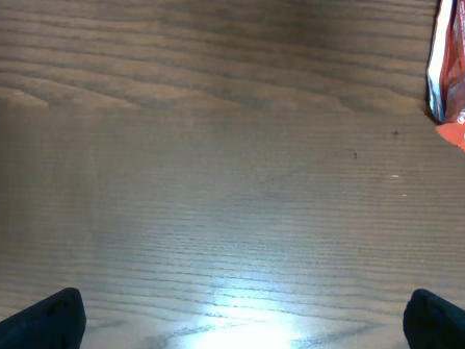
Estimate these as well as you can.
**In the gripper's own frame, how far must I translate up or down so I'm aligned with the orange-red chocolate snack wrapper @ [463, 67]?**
4.1 centimetres up

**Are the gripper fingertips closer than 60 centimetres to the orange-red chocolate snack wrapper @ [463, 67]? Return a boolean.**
True

